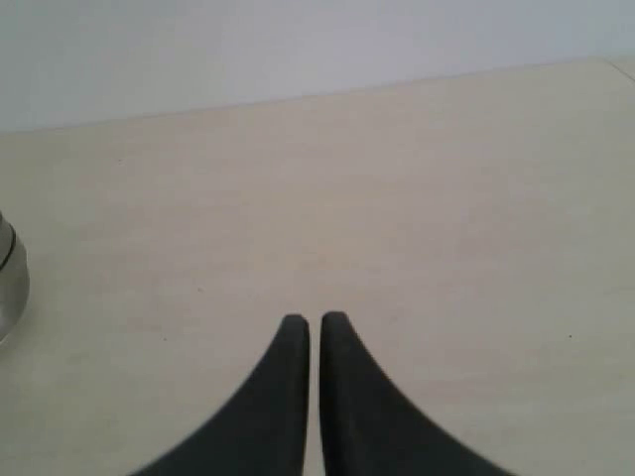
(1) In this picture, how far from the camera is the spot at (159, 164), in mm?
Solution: 561
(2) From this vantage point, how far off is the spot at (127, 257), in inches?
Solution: 17
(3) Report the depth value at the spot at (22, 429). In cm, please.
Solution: 31
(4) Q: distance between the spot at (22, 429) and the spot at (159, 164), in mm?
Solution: 321
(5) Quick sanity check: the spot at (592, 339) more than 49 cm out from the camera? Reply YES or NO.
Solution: NO
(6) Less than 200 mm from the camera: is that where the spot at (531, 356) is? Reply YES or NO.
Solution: NO
